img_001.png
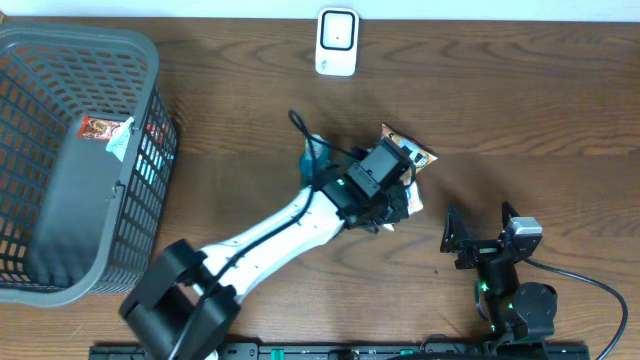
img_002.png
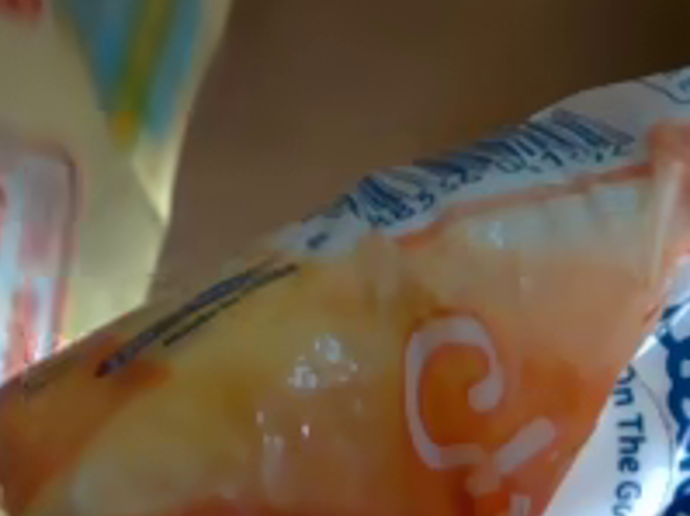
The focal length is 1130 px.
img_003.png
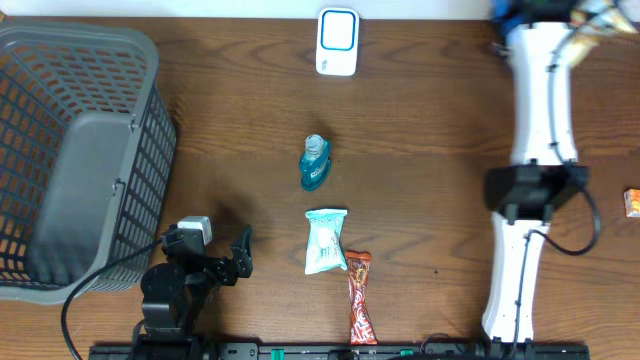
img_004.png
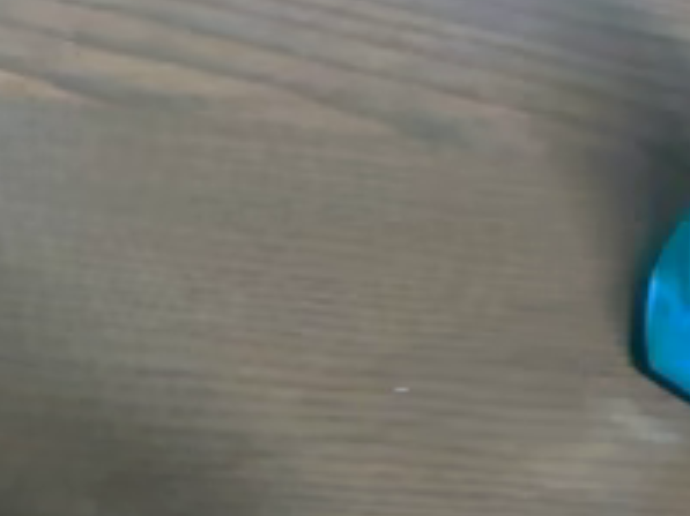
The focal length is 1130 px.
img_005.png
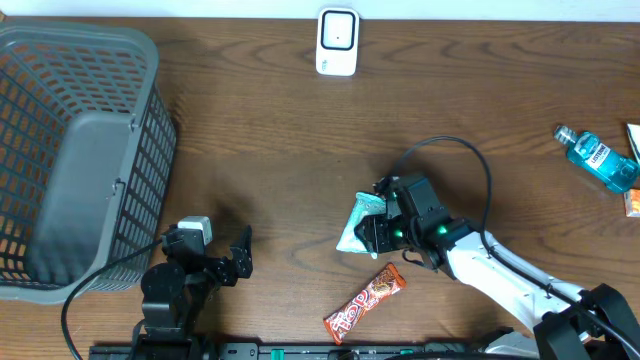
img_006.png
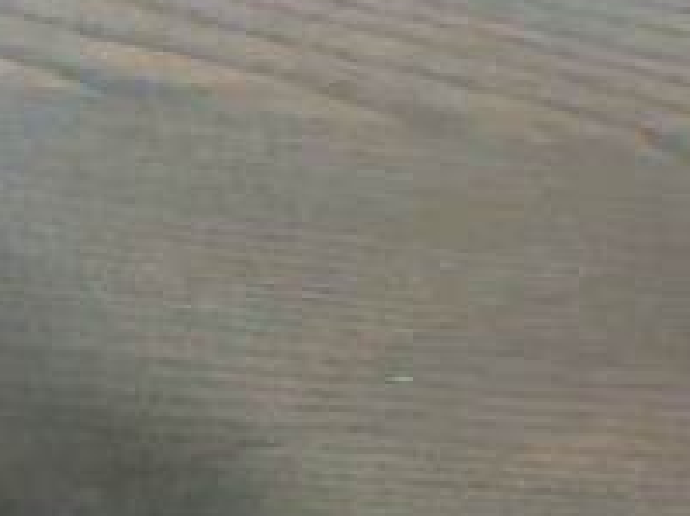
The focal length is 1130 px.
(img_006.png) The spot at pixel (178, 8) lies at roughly 12.6 inches from the camera.
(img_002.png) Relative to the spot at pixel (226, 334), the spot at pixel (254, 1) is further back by 4.0 inches.
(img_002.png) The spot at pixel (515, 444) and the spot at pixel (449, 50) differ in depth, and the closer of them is the spot at pixel (515, 444).
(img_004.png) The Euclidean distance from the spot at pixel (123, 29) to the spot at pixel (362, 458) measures 5.4 inches.
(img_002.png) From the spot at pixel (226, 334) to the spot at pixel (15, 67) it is 2.6 inches.
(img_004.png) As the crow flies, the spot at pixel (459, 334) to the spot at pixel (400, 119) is 2.8 inches.
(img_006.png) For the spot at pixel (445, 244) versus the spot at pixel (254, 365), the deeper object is the spot at pixel (445, 244).
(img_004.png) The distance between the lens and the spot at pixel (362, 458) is 9.5 inches.
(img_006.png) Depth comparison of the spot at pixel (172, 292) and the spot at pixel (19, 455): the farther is the spot at pixel (172, 292).
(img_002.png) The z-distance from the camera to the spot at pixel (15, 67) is 5.1 inches.
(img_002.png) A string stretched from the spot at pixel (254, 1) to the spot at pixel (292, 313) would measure 4.4 inches.
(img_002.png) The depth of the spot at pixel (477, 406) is 3.2 inches.
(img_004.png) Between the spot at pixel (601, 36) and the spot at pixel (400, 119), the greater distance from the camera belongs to the spot at pixel (601, 36).
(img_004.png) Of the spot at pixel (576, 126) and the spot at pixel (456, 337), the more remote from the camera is the spot at pixel (576, 126).
